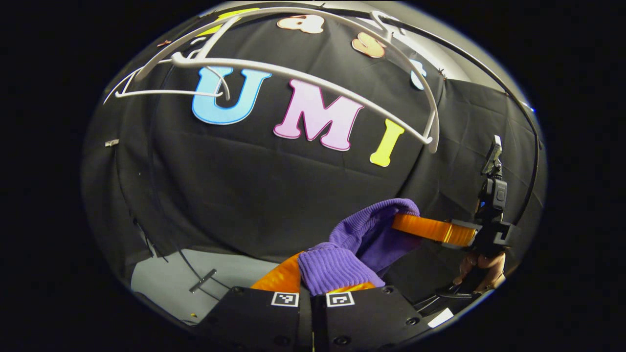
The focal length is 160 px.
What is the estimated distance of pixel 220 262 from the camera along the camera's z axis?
667 millimetres

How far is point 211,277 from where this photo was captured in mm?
560
